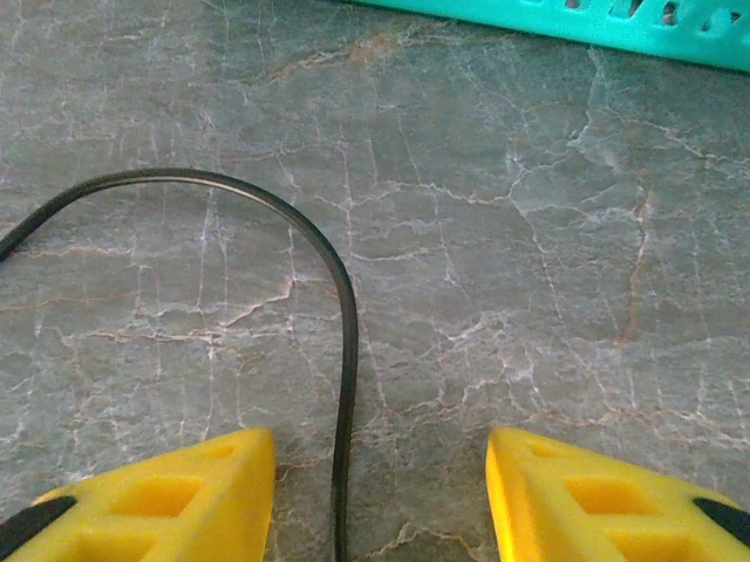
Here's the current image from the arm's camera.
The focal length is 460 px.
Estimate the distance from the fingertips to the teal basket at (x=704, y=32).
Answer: 4.8 in away.
